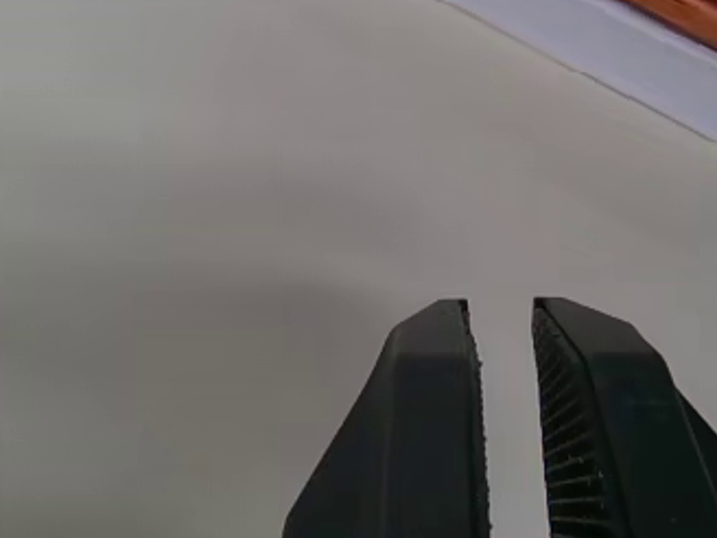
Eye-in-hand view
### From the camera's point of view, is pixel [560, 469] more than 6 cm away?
yes

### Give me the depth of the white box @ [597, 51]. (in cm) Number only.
18.3

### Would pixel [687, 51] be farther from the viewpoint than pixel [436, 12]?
no

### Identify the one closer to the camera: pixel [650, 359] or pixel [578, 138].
pixel [650, 359]

